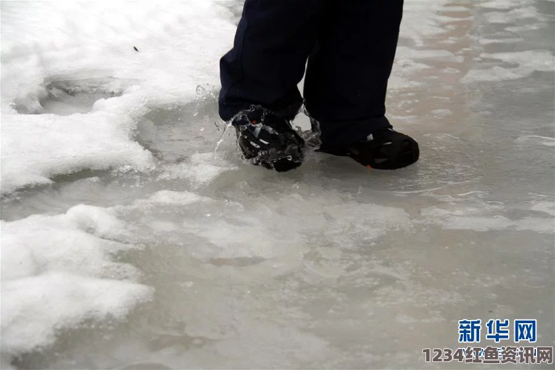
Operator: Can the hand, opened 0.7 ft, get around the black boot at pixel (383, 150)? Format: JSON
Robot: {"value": true}
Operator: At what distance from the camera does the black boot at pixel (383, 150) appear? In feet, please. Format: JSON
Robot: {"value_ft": 7.7}
